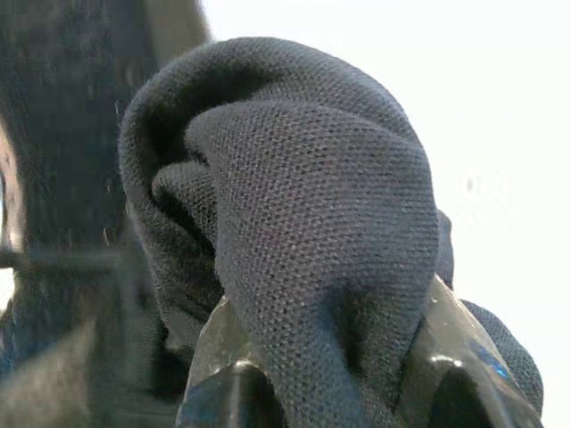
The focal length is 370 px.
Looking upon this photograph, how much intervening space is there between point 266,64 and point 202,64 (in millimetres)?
14

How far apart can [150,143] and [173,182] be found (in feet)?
0.04

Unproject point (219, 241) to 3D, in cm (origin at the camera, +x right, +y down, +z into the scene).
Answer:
(-1.3, 0.5, 6.6)

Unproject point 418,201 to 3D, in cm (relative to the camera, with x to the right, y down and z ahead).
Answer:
(2.2, -0.2, 6.1)

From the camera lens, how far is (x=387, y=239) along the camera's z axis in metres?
0.06

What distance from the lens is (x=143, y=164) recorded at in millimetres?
86

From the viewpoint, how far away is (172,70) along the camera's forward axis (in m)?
0.07

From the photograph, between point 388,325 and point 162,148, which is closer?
point 388,325

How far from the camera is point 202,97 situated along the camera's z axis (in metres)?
0.08

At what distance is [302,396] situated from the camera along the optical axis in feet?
0.18

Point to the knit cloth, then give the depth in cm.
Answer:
(303, 232), 5.4 cm

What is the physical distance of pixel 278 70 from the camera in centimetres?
6.7

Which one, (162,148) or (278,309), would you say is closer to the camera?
(278,309)

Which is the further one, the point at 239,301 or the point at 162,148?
the point at 162,148

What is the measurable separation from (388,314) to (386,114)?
0.03 m

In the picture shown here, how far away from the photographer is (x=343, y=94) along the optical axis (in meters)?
0.06

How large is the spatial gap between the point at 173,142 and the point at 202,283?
0.116 ft

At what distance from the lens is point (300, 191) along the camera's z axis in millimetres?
55
